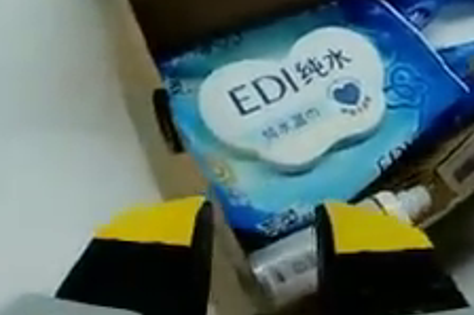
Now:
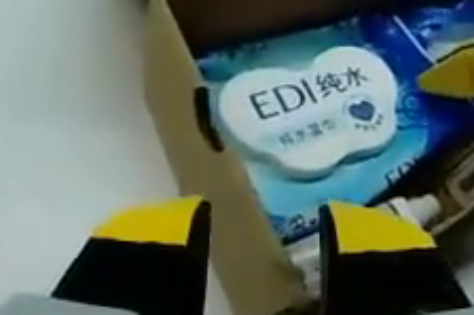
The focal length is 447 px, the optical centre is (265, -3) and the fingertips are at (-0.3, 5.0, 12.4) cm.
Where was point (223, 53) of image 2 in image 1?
[197, 50]
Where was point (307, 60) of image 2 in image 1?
[286, 48]
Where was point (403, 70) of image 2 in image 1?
[390, 47]
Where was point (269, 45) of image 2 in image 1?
[245, 37]
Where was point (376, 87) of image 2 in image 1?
[361, 68]
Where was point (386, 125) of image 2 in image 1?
[374, 107]
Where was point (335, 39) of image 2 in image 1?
[314, 23]
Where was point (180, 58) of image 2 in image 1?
[141, 59]
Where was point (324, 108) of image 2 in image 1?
[307, 96]
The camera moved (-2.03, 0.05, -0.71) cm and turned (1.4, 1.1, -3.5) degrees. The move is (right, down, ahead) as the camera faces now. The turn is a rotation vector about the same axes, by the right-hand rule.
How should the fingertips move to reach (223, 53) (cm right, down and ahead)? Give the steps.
In image 1: (197, 50)
Lens distortion: small
Corrected for the turn = (197, 50) rotated by (-1.4, -1.1, 3.5) degrees = (185, 57)
Parallax in x = 185 − 223 = -38 px
Pixels from centre = 185 − 265 = -80 px
Depth = (focal length × move right − pixels from centre × move ahead) ÷ parallax = (447 × (-2.03) − (-80) × (-0.71)) ÷ (-38) = (-907.41 − 56.8) ÷ (-38) = -964.21 ÷ (-38) = 25.4 cm
Right of the camera = (x − centre x) × depth ÷ focal length = (223 − 265) × 25.4 ÷ 447 = -2.4 cm
Down from the camera = (y − centre y) × depth ÷ focal length = (53 − (-3)) × 25.4 ÷ 447 = 3.2 cm
Offset = (right, down, depth) − fingertips = (-2.4, 3.2, 25.4) − (-0.3, 5.0, 12.4) = (-2.1, -1.8, 13.0) cm
Would the fingertips close on that exact spot? no
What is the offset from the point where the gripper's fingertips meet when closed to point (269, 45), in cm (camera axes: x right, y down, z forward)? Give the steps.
In image 1: (245, 37)
Lens distortion: small
Corrected for the turn = (245, 37) rotated by (-1.4, -1.1, 3.5) degrees = (234, 47)
Parallax in x = 234 − 269 = -35 px
Pixels from centre = 234 − 265 = -31 px
Depth = (focal length × move right − pixels from centre × move ahead) ÷ parallax = (447 × (-2.03) − (-31) × (-0.71)) ÷ (-35) = (-907.41 − 22.01) ÷ (-35) = -929.42 ÷ (-35) = 26.6 cm
Right of the camera = (x − centre x) × depth ÷ focal length = (269 − 265) × 26.6 ÷ 447 = 0.2 cm
Down from the camera = (y − centre y) × depth ÷ focal length = (45 − (-3)) × 26.6 ÷ 447 = 2.9 cm
Offset = (right, down, depth) − fingertips = (0.2, 2.9, 26.6) − (-0.3, 5.0, 12.4) = (0.5, -2.1, 14.2) cm
Would the fingertips close on that exact spot? no
